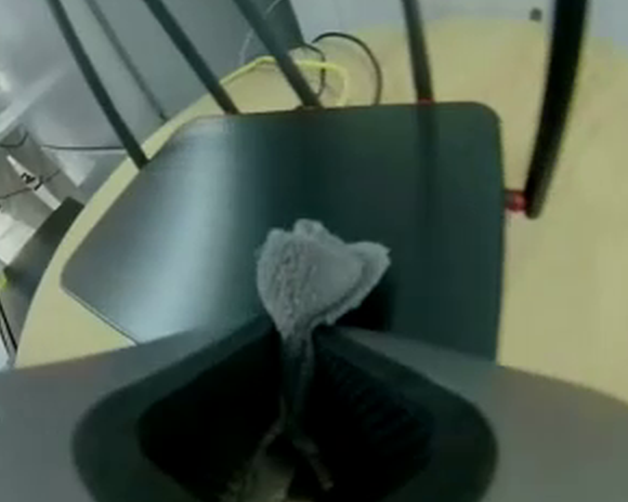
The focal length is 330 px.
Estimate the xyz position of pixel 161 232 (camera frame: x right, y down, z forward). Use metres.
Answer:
(-0.095, -0.008, 0.195)

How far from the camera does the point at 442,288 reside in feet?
0.406

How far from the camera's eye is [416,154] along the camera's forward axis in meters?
0.162

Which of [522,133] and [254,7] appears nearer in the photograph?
[254,7]

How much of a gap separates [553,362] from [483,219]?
0.074 metres

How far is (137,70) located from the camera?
373 millimetres

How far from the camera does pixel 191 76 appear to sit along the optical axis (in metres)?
0.461

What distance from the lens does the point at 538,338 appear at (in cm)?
14.1

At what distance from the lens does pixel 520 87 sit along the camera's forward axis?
0.758 ft

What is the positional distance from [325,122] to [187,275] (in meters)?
0.127

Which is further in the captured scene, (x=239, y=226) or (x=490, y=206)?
(x=239, y=226)

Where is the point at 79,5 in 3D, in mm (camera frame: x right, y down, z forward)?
(-296, -284, 271)

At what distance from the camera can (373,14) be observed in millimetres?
392

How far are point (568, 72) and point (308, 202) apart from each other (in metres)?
0.129

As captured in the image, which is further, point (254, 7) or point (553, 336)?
point (254, 7)

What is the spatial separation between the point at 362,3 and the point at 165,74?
322 mm

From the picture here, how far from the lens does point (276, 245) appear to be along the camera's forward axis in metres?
0.110

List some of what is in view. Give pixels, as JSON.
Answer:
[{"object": "small grey cloth", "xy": [312, 275]}]
